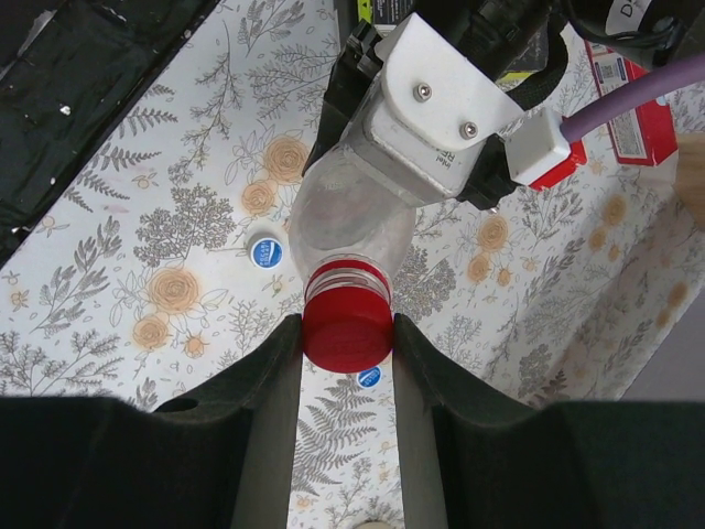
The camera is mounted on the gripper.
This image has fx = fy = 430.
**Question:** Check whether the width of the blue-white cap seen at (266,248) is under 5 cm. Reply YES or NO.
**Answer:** YES.

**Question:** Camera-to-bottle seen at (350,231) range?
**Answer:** I'd estimate 17.5 cm.

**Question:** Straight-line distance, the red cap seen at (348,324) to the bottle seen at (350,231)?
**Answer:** Just about 5.2 cm.

